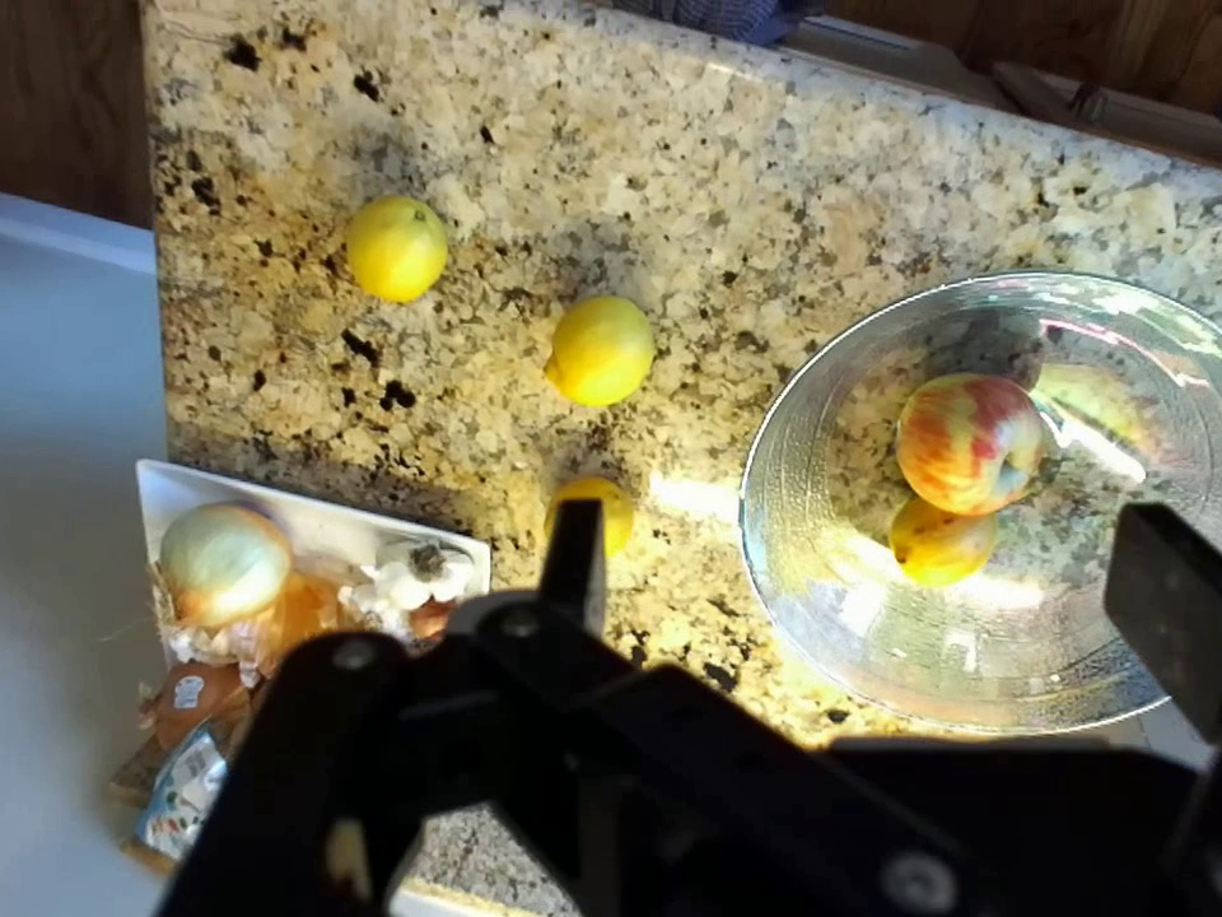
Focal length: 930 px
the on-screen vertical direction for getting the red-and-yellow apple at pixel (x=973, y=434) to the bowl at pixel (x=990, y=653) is down
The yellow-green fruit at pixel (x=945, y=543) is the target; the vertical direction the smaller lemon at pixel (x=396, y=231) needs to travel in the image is down.
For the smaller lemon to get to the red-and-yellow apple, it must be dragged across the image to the right.
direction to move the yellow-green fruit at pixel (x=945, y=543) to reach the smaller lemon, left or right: left
